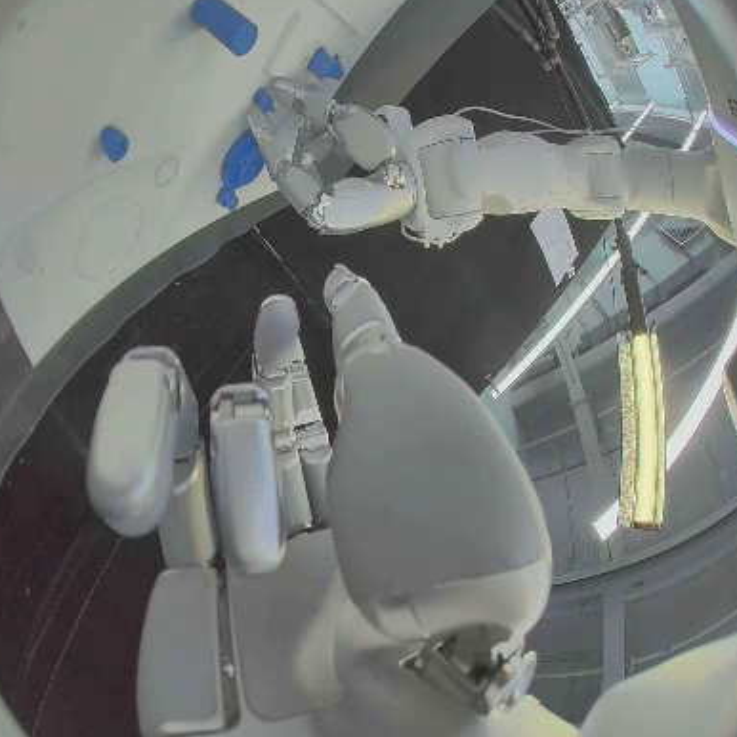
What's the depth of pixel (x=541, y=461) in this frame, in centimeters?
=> 242.2 centimeters
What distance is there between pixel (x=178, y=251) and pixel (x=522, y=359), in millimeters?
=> 2691 millimeters
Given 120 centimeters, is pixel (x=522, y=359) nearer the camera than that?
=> No
